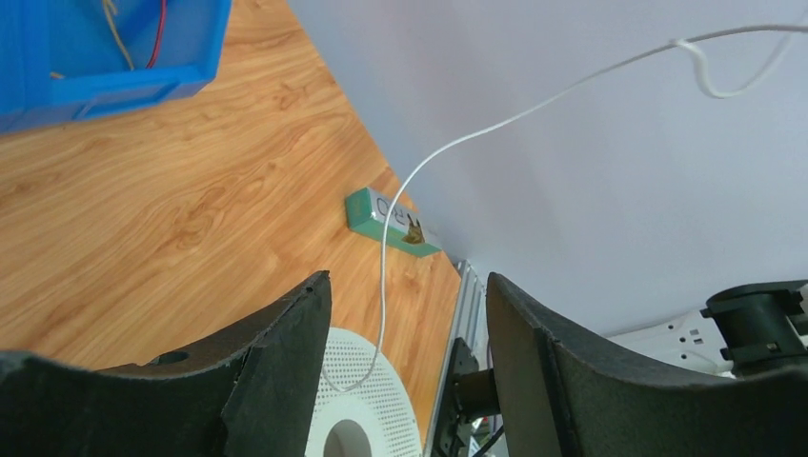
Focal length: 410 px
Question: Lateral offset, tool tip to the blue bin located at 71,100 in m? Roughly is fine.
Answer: 0.20 m to the left

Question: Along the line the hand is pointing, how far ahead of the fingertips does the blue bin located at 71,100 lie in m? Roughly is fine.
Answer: 0.13 m

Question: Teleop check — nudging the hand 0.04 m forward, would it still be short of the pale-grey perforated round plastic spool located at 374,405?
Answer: no

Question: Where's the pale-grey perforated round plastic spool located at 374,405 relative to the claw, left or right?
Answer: left

